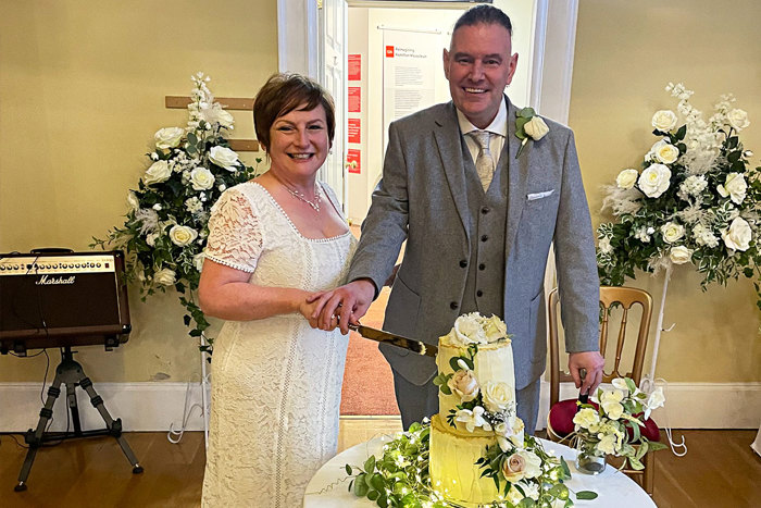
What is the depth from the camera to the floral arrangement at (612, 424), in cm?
124.3
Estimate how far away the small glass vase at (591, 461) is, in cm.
130.5
